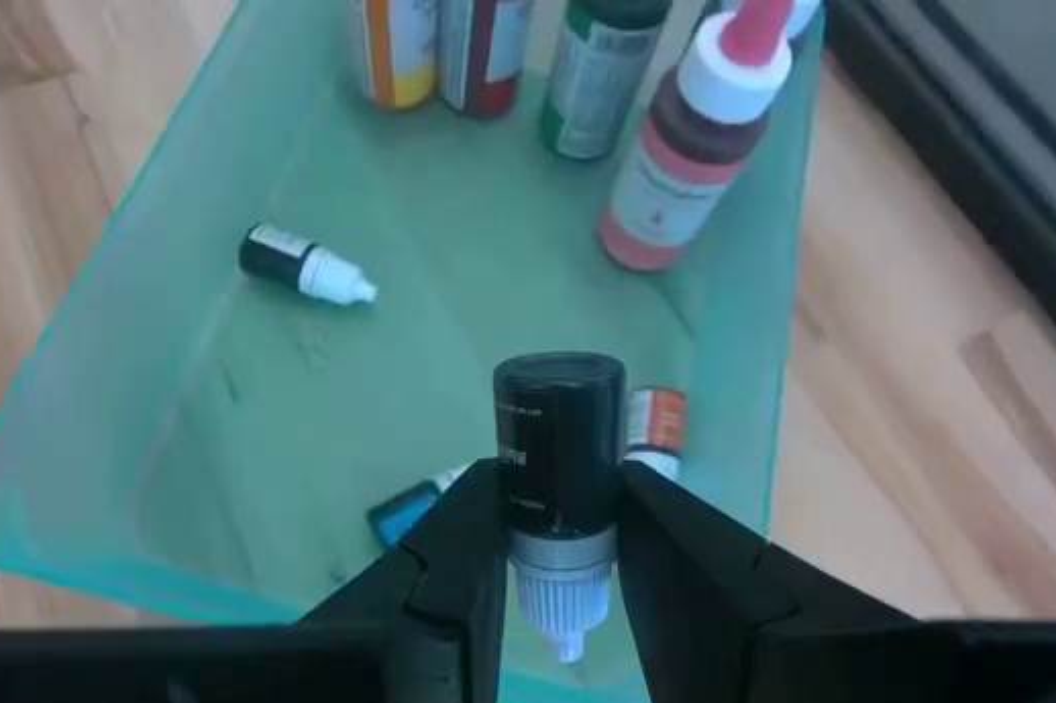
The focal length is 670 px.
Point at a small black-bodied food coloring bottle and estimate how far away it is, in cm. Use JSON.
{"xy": [557, 479], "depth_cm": 9.2}
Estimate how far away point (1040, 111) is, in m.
0.31
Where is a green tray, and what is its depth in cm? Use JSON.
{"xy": [109, 408], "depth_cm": 19.6}
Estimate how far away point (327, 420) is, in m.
0.23
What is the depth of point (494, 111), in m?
0.27
